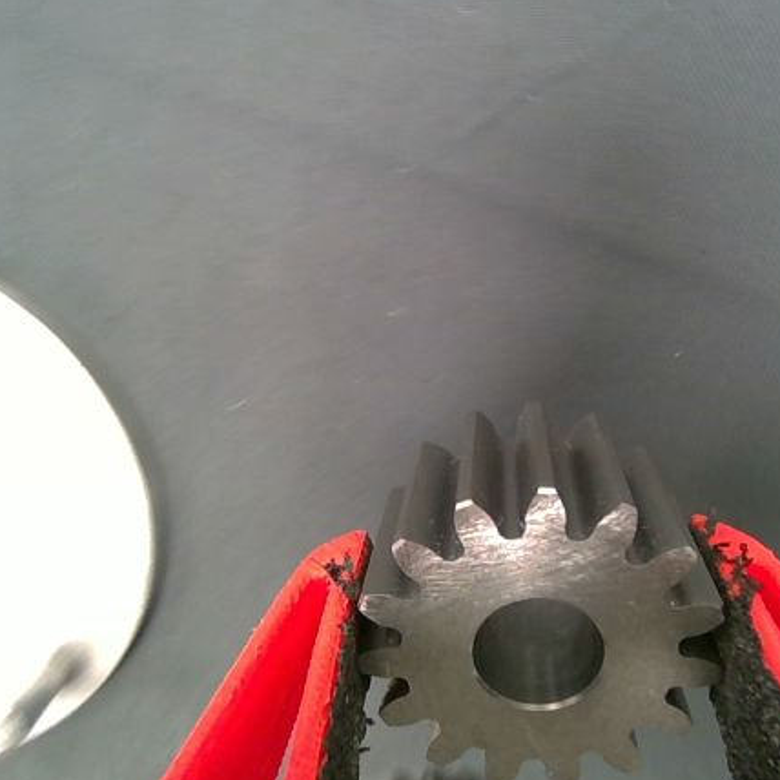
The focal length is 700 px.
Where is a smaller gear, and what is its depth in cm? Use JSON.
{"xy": [533, 642], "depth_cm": 8.4}
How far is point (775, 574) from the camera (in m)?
0.076
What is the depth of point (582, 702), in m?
0.081
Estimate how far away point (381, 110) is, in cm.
14.9
